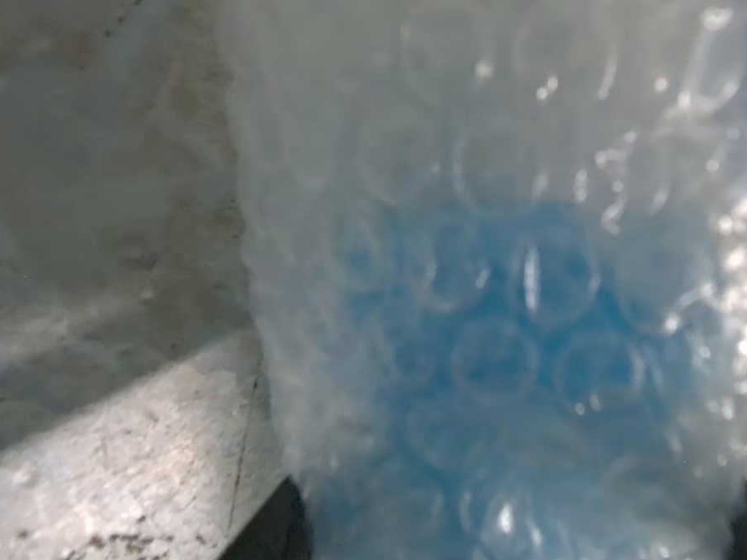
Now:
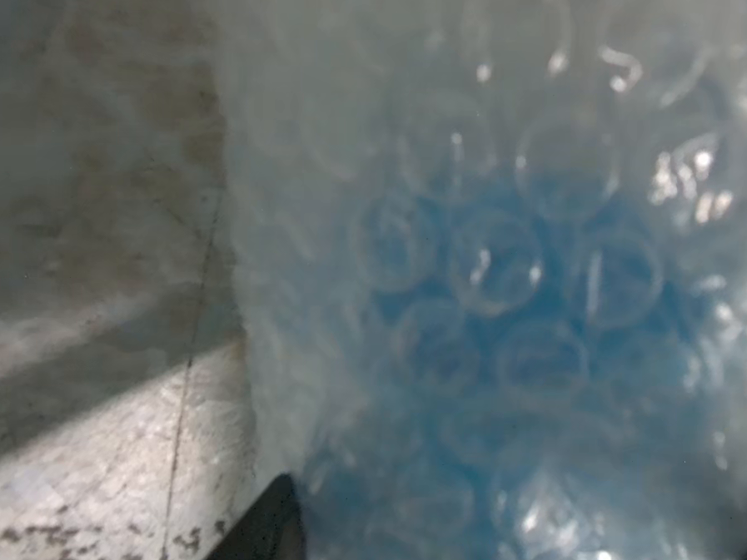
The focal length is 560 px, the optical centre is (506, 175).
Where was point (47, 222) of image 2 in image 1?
[145, 256]
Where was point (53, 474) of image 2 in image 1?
[136, 486]
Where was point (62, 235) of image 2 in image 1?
[156, 268]
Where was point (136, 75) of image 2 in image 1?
[224, 126]
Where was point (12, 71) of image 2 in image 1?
[124, 125]
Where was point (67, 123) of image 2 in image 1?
[166, 169]
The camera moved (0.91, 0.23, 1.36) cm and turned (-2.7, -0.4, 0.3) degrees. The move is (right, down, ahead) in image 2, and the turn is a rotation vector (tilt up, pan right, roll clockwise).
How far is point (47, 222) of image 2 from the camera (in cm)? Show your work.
Same point in image 1: (145, 256)
Lens distortion: small
With the camera's turn undone = (145, 256) rotated by (2.7, 0.4, -0.3) degrees = (153, 231)
Parallax in x = 153 - 47 = 106 px
Pixels from centre = 153 - 506 = -353 px
Depth = (focal length × move right - pixels from centre × move ahead) / parallax = (560 × 0.91 - (-353) × 1.36) / 106 = (509.6 - (-480.08)) / 106 = 989.68 / 106 = 9.3 cm
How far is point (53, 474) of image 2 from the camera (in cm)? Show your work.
Same point in image 1: (136, 486)
Lens distortion: small, but non-square pixels can throw off triangulation
Estimated depth ≈ 10.1 cm
